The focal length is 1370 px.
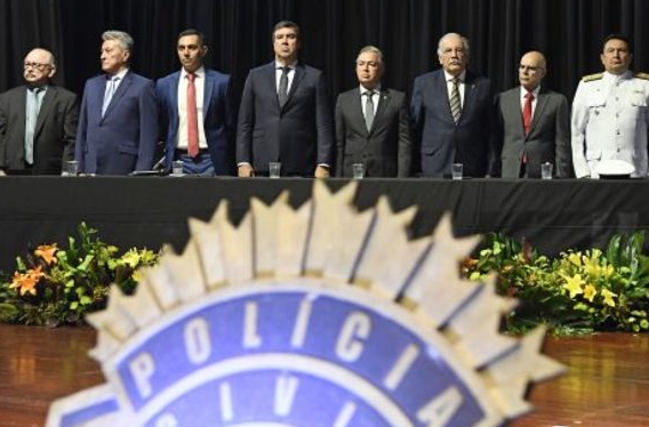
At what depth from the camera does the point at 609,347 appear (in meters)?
4.92

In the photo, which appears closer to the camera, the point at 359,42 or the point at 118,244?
the point at 118,244

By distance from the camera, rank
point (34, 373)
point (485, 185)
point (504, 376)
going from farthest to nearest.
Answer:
1. point (485, 185)
2. point (34, 373)
3. point (504, 376)

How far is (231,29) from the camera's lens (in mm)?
8704

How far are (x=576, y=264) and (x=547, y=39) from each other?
2971 mm

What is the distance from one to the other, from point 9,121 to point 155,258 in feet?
5.93

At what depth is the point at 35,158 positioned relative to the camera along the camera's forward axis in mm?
6882

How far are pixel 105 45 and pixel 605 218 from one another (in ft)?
8.28

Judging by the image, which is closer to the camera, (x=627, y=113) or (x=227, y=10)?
(x=627, y=113)

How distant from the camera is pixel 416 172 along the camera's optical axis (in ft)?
22.5

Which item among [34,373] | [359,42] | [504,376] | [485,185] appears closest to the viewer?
[504,376]

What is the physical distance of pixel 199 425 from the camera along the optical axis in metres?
1.02

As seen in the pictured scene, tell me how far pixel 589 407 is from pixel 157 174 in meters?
2.73

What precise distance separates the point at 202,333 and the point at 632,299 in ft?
14.9

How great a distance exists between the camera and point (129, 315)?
1057 mm

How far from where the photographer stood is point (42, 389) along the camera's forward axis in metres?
3.89

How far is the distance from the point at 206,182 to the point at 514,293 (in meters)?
1.34

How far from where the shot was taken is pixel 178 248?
5.62 m

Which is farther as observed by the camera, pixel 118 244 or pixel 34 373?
pixel 118 244

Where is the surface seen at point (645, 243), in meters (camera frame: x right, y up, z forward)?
(1.28, -0.12, 5.50)

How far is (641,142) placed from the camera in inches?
246

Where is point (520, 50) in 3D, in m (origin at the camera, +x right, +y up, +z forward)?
(1.16, 0.96, 8.10)

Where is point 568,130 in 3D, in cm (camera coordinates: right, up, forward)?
(114, 39, 640)
